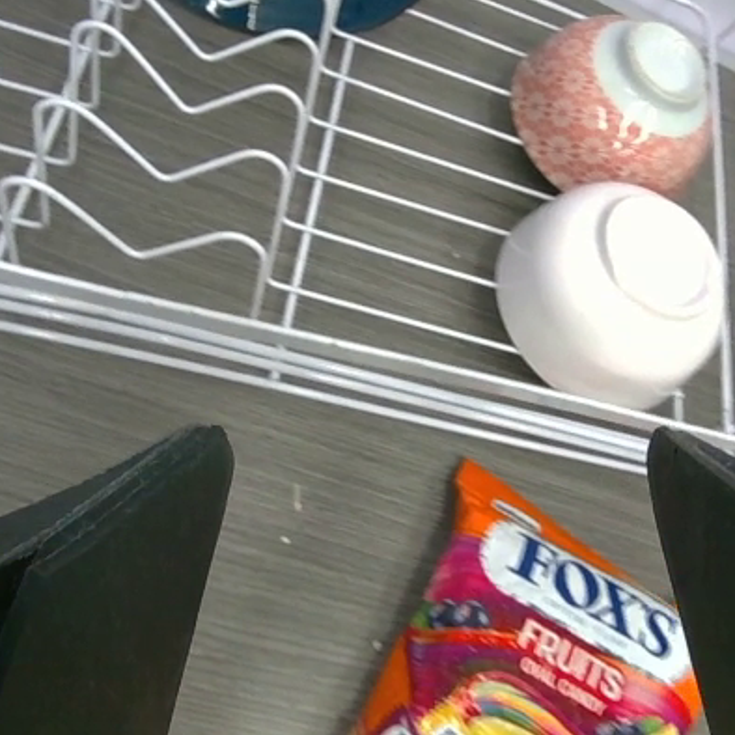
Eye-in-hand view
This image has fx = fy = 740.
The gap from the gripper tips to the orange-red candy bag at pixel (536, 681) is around 15.9cm.
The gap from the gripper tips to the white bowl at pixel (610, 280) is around 17.2cm.
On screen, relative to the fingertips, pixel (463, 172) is higher.
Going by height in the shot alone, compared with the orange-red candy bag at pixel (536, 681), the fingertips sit higher.
